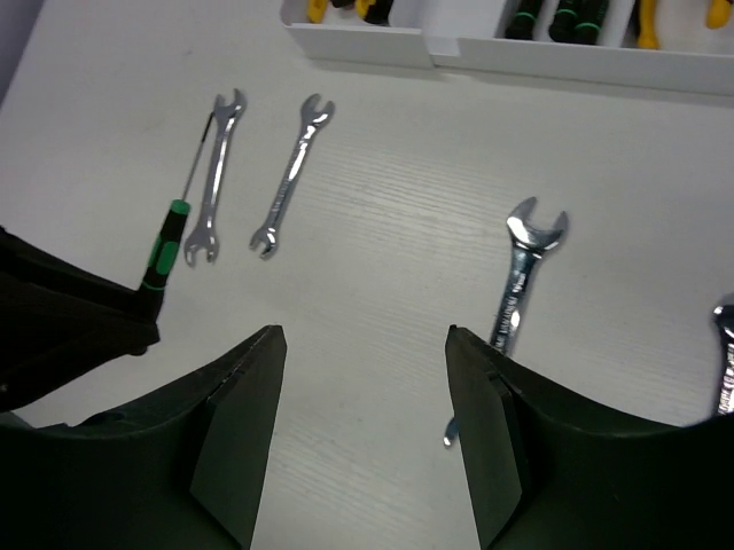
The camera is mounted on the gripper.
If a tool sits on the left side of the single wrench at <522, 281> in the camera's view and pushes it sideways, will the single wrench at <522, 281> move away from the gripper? yes
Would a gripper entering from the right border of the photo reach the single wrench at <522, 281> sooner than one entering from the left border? yes
